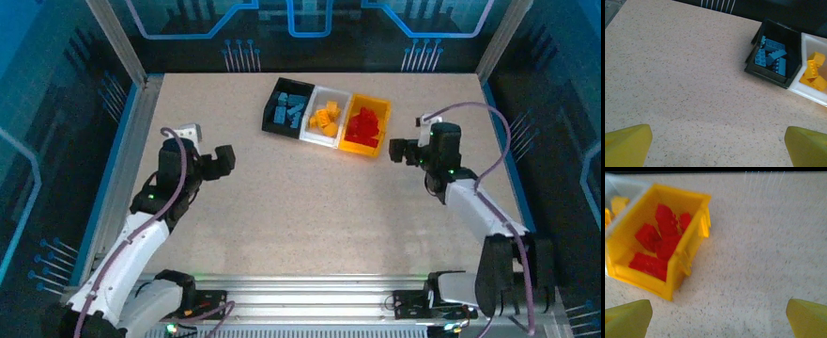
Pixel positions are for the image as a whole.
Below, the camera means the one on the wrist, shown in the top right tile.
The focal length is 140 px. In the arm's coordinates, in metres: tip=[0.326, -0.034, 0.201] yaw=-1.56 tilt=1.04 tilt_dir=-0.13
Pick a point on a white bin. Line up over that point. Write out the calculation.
White bin: pixel (809, 40)
Spot straight below the gripper: (694, 153)
Gap right in the image: about 0.300 m
Gap up in the image: about 0.298 m
Image right, in the arm's axes = (cos(yaw), sin(yaw)) = (cos(-1.56), sin(-1.56)) = (0.011, -1.000)
Image up, in the arm's axes = (-sin(yaw), cos(yaw)) = (1.000, 0.011)
Move = gap right * image right + gap up * image up = 0.300 * (0.011, -1.000) + 0.298 * (1.000, 0.011) = (0.301, -0.297) m
Goal = tip + move = (0.326, -0.034) + (0.301, -0.297) = (0.627, -0.331) m
Length of the move = sqrt(0.301^2 + (-0.297)^2) = 0.423 m
Lined up to begin with (within 0.02 m)? 0.423 >= 0.02, so no
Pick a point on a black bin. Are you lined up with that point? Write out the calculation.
Black bin: pixel (792, 38)
Spot straight below the gripper: (694, 153)
Gap right in the image: about 0.258 m
Gap up in the image: about 0.311 m
Image right, in the arm's axes = (cos(yaw), sin(yaw)) = (cos(-1.56), sin(-1.56)) = (0.011, -1.000)
Image up, in the arm's axes = (-sin(yaw), cos(yaw)) = (1.000, 0.011)
Move = gap right * image right + gap up * image up = 0.258 * (0.011, -1.000) + 0.311 * (1.000, 0.011) = (0.314, -0.255) m
Goal = tip + move = (0.326, -0.034) + (0.314, -0.255) = (0.640, -0.289) m
Length of the move = sqrt(0.314^2 + (-0.255)^2) = 0.405 m
Lined up (within 0.02 m)? 0.405 >= 0.02, so no
